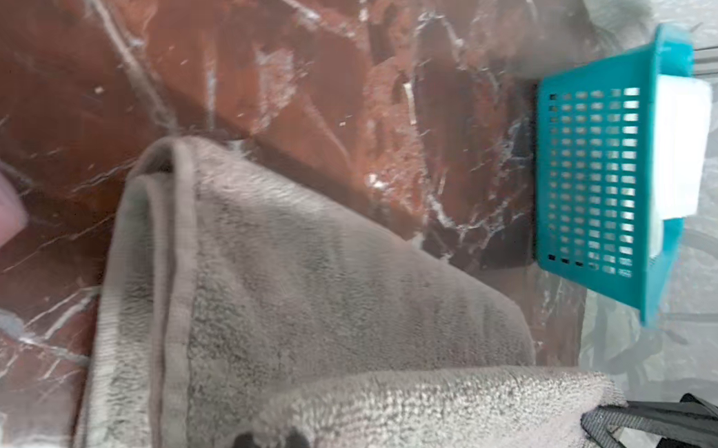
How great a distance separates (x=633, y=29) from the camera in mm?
786

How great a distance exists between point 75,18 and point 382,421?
0.149 meters

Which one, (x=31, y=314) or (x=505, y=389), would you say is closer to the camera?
(x=31, y=314)

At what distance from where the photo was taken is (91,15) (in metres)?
0.141

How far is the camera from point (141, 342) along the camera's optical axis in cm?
16.2

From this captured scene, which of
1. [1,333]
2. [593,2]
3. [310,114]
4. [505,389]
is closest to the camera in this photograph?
[1,333]

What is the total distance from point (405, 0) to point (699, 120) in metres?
0.509

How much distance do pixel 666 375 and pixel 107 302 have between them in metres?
0.840

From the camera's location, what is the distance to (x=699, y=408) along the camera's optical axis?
359 millimetres

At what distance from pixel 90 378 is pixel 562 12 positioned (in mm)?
613

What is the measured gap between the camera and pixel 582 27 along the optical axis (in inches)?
26.02

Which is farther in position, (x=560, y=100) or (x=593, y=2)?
(x=593, y=2)

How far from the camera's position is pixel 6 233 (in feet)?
0.336

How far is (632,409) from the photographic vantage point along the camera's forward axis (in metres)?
0.349

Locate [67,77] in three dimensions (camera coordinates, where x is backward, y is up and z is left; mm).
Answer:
(-136, 45, 96)

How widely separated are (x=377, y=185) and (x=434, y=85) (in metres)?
0.097

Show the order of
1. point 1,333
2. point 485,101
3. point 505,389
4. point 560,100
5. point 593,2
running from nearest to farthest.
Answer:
point 1,333 → point 505,389 → point 485,101 → point 560,100 → point 593,2

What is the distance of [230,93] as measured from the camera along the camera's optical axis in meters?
0.193

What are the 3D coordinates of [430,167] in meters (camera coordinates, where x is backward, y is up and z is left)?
(-0.349, 0.039, -0.048)

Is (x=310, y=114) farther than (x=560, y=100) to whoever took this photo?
No

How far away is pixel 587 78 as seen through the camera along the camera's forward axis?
0.484 m

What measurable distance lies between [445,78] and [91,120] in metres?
0.272

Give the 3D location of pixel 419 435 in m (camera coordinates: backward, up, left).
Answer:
(-0.145, -0.058, -0.016)
